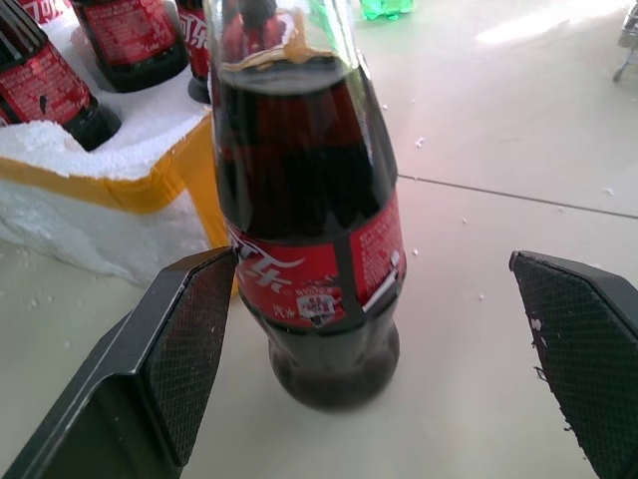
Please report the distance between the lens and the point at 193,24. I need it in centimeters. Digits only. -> 19.4
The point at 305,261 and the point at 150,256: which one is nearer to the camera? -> point at 305,261
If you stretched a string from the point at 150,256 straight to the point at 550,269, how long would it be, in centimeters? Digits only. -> 15.7
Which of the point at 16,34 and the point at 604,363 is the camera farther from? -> point at 16,34
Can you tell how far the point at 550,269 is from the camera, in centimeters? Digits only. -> 8.4
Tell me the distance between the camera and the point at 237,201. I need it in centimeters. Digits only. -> 8.9
